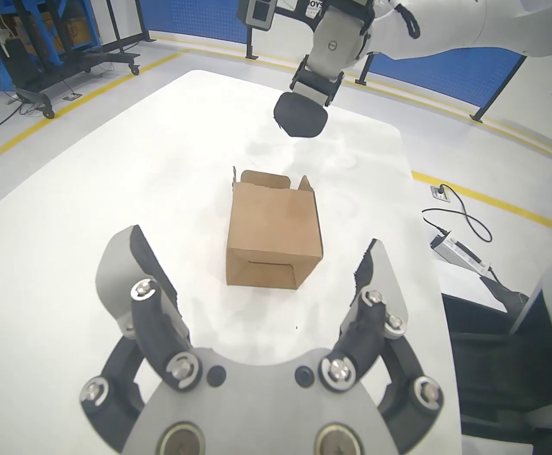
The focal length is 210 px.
**Question:** What's the as-the-crow-flies distance from the spot at (113, 360) to the spot at (233, 363)? Answer in millimetres. Reply in plain English.
**Answer:** Measured point to point, the spot at (113, 360) and the spot at (233, 363) are 48 millimeters apart.

**Question:** Report the depth value at the spot at (365, 107). Answer in millimetres. Reply in plain English.
**Answer:** The distance between the lens and the spot at (365, 107) is 2082 millimeters.

**Question:** I'd like the distance from the camera to the spot at (233, 363). Answer in millimetres. Reply in plain English.
**Answer:** The camera is separated from the spot at (233, 363) by 60 millimeters.

**Question:** How far are the spot at (290, 417) and the spot at (365, 107) from each other? Answer in millimetres. Reply in plain English.
**Answer:** The estimated distance from the spot at (365, 107) to the spot at (290, 417) is 2650 millimeters.

**Question:** How far would I have to move to get from the spot at (481, 221) to the spot at (296, 400) in a straight line? Answer in millimetres. Reply in plain English.
**Answer:** Going straight from the spot at (481, 221) to the spot at (296, 400) covers 1835 millimeters.

**Question:** Is it the spot at (290, 417) or the spot at (113, 360) that's closer to the camera? Reply in plain English.
**Answer:** The spot at (290, 417) and the spot at (113, 360) differ in depth, and the closer of them is the spot at (290, 417).

